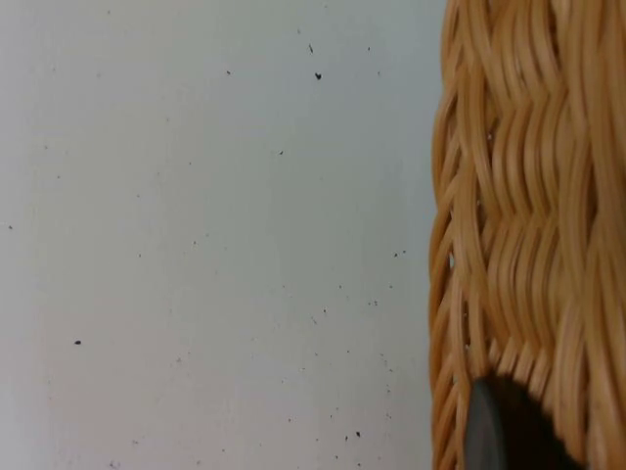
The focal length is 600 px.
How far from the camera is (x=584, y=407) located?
0.088 meters

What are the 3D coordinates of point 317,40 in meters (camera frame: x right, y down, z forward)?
(0.000, -0.080, 0.235)

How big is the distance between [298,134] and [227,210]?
0.041 meters

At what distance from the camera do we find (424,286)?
25.9 centimetres

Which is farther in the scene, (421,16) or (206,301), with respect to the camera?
(421,16)

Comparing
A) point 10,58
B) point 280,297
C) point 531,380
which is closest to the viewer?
point 531,380

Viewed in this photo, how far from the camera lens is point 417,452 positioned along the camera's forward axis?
256mm

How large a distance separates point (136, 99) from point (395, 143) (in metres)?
0.106

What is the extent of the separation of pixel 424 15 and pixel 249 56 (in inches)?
3.37

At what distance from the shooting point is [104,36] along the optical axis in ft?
0.649

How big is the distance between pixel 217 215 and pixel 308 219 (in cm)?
3.6

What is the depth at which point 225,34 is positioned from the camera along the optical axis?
8.61 inches

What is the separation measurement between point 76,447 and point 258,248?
0.292 feet

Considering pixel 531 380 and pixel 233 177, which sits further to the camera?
pixel 233 177

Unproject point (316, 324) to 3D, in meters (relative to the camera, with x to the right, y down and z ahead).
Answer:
(0.000, 0.031, 0.234)

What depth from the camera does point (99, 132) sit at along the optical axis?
19.7cm

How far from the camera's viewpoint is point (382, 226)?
249mm

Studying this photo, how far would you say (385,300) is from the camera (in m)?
0.250

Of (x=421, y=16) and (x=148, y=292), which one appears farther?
(x=421, y=16)

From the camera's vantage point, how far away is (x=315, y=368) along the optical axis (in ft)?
0.766

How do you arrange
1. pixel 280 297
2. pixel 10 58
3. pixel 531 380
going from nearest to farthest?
1. pixel 531 380
2. pixel 10 58
3. pixel 280 297

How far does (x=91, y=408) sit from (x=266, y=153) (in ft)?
0.350

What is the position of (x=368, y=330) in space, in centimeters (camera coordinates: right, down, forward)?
(2.1, 3.5, 24.5)
